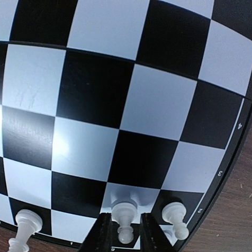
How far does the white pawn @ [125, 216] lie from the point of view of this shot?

3.6 in

